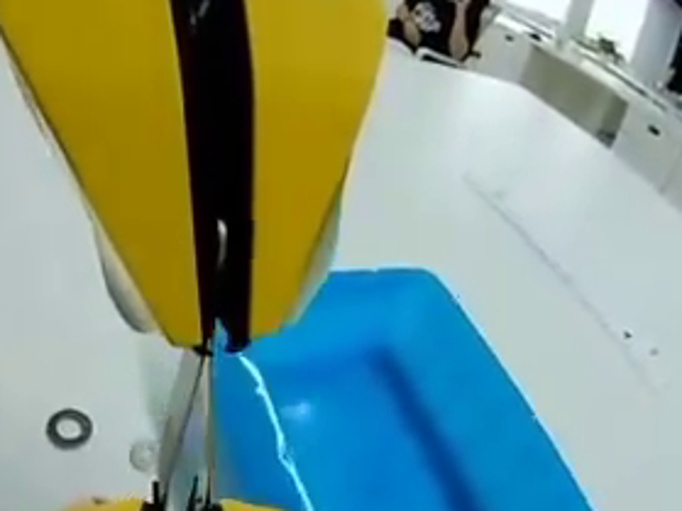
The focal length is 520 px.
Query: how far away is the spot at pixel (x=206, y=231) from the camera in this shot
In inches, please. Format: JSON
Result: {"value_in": 2.4}
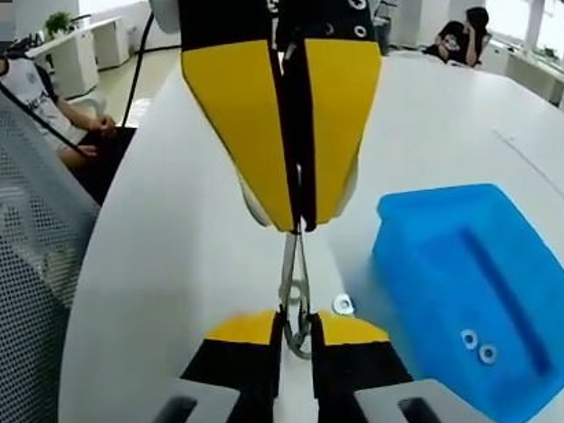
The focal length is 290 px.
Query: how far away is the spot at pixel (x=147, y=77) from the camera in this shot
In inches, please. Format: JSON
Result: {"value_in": 110.0}
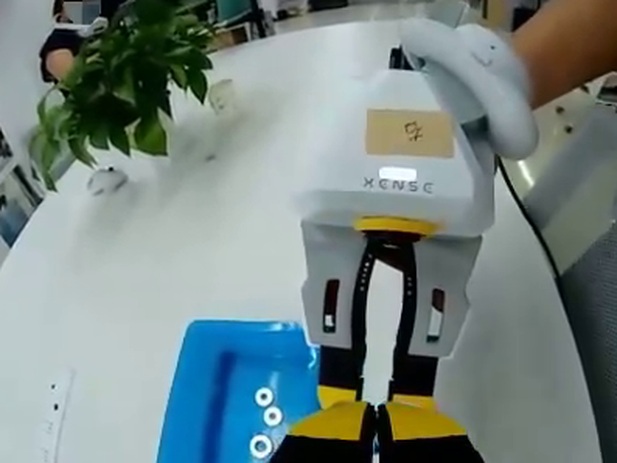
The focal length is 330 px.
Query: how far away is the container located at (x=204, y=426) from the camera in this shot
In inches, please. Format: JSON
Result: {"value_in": 9.5}
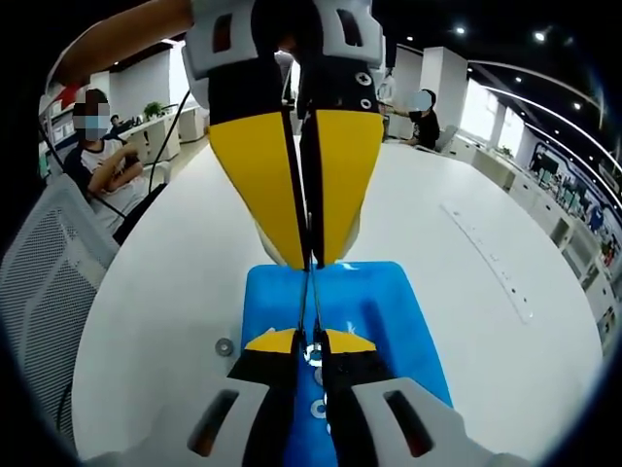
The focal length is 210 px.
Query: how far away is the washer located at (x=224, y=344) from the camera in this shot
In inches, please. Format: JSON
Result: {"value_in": 5.7}
